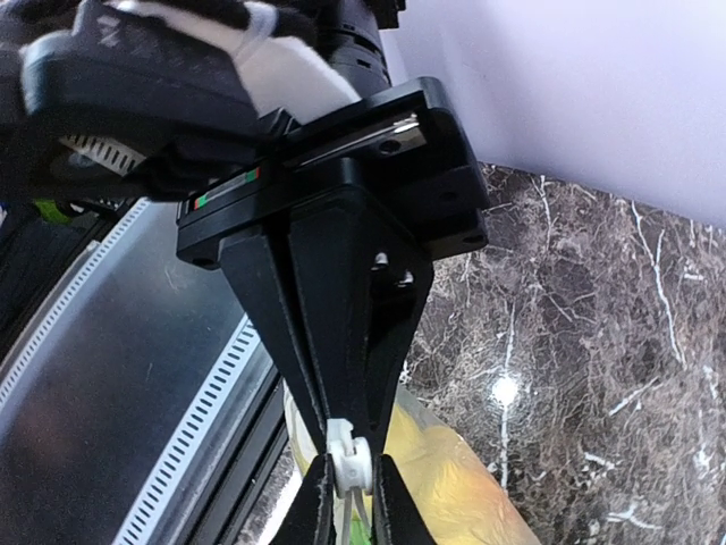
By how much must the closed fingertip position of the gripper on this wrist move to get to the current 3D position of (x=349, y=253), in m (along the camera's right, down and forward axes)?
(-0.001, -0.057, 0.001)

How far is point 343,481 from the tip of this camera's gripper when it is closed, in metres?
0.008

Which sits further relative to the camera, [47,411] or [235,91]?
[47,411]

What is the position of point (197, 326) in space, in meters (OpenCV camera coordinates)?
(-0.202, 0.069, 0.478)

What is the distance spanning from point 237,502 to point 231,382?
0.456 ft

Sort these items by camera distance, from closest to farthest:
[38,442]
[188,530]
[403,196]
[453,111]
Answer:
[453,111] → [403,196] → [188,530] → [38,442]

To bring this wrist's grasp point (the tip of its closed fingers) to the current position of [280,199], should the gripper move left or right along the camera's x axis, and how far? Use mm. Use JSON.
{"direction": "left", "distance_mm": 20}

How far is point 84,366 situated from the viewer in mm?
459

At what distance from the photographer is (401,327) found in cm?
13.0

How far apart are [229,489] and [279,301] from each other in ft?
1.134

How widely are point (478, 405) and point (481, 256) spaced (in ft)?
0.656

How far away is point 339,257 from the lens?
0.095 metres

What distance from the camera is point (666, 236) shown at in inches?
18.12

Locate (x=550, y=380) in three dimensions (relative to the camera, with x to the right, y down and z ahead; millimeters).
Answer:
(215, 117, 374)

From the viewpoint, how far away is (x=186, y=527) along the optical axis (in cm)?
32.4

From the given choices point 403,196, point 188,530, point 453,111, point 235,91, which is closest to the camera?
point 235,91

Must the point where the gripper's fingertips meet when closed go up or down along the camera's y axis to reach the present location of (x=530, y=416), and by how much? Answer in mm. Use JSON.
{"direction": "down", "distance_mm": 96}

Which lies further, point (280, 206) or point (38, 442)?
point (38, 442)

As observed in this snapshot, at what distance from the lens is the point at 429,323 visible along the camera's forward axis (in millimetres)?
441

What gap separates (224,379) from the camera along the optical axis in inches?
16.79

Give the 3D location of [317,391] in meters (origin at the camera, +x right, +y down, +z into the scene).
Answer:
(-0.010, 0.032, 0.101)

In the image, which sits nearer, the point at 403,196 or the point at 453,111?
the point at 453,111

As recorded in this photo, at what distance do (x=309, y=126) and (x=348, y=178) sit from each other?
0.024m

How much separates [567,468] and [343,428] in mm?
346

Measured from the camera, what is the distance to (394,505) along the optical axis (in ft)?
0.222

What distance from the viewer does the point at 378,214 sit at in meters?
0.102

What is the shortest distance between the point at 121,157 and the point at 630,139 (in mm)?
650
